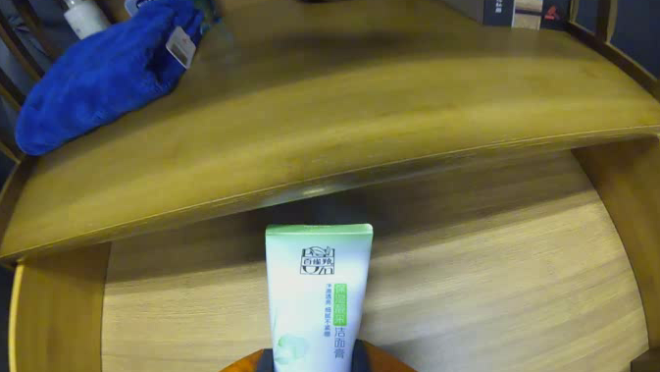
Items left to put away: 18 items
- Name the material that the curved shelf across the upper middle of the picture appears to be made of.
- Wood
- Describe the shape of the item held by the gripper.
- It is a flattened tube with a wide, straight crimped end that narrows toward the gripper.
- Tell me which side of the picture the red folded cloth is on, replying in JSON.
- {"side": "left", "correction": "the cloth is blue, not red"}
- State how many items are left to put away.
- There are 18 items left to put away.
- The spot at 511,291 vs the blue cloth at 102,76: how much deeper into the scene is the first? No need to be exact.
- 1 inch.
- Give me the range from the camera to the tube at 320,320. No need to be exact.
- 5 inches.
